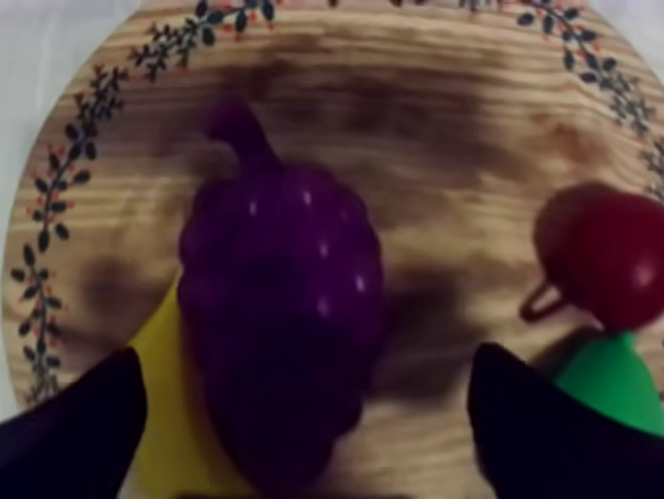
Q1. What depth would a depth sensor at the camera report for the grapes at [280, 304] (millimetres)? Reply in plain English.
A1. Its depth is about 139mm.

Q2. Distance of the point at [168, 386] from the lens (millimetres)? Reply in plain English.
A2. It's roughly 165mm from the lens.

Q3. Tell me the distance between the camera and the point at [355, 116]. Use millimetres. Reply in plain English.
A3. I'd estimate 183mm.

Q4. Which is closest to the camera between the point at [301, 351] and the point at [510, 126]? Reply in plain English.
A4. The point at [301, 351] is nearer the lens.

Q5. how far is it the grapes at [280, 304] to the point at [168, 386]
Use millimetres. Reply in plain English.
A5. Best guess: 58mm.

